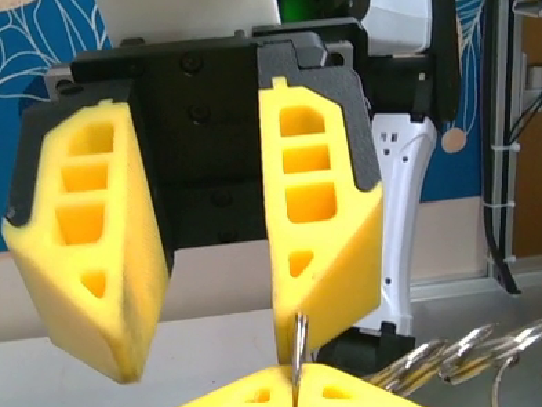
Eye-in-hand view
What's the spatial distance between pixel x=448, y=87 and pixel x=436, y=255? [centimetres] 38.8 centimetres
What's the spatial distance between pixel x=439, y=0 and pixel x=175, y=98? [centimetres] 37.8 centimetres
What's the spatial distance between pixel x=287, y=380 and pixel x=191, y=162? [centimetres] 9.5 centimetres
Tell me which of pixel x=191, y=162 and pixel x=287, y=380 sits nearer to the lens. Pixel x=287, y=380
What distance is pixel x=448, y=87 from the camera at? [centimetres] 47.5 centimetres
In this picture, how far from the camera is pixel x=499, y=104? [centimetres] 70.6 centimetres
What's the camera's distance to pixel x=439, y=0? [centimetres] 45.8 centimetres
